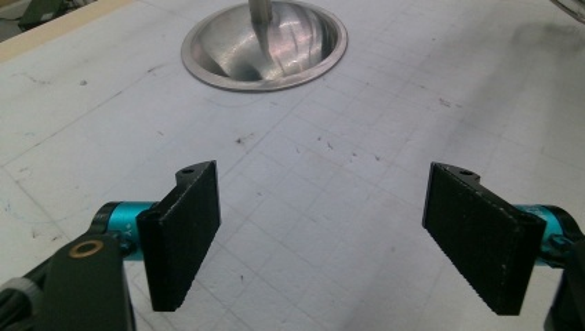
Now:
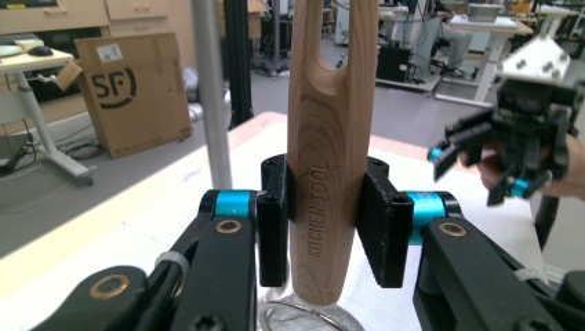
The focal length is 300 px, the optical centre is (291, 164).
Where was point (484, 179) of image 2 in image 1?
out of view
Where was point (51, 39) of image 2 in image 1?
out of view
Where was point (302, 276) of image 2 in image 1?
moved
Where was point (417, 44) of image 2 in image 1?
out of view
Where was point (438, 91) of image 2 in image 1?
out of view
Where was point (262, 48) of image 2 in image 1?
out of view
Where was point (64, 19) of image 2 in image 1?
out of view
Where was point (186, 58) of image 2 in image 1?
out of view
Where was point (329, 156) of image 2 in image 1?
moved
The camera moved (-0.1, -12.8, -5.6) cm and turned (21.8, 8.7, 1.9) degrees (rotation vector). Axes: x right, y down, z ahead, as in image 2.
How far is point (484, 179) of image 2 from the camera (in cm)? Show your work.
Match in image 1: out of view, so can't triangulate
Depth by eye ≈ 35.0 cm
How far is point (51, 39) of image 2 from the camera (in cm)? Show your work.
Match in image 1: out of view, so can't triangulate
Depth by eye ≈ 201.6 cm
